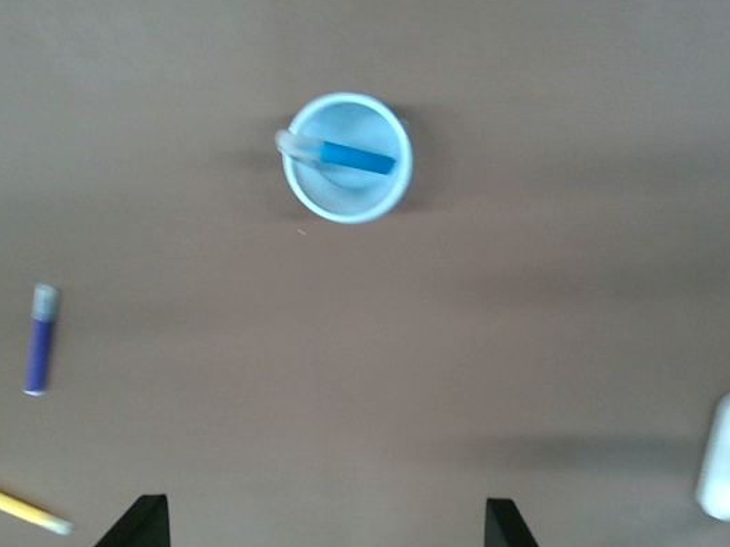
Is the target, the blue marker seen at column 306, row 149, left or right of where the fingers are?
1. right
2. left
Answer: 2
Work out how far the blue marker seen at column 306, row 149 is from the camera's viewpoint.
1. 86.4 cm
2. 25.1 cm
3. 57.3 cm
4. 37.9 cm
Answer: 4
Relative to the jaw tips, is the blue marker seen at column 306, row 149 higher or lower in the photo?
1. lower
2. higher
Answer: 2
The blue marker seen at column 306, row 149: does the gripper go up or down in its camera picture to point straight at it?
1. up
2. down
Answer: 1
